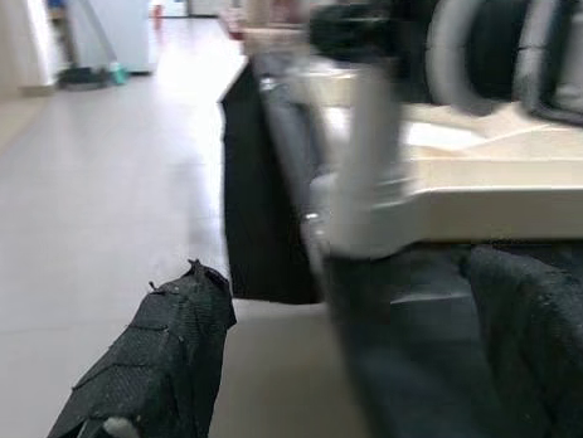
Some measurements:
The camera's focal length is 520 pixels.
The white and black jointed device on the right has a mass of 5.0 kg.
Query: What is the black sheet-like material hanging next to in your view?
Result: The light-coloured tabletop
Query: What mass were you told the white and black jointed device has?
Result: 5.0 kg
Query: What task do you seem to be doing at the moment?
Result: Unclear; no object is being held
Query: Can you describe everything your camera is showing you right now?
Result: Two dark, fabric-wrapped gripper fingers reach into the view from the bottom. On the right is a blurry light-coloured tabletop with black material hanging down its side and a white and black robot arm or similar jointed device beside it. A shiny pale floor stretches away on the left, with a broom-like item and a pale cabinet or appliance in the background.
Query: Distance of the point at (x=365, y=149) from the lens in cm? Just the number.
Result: 28.7
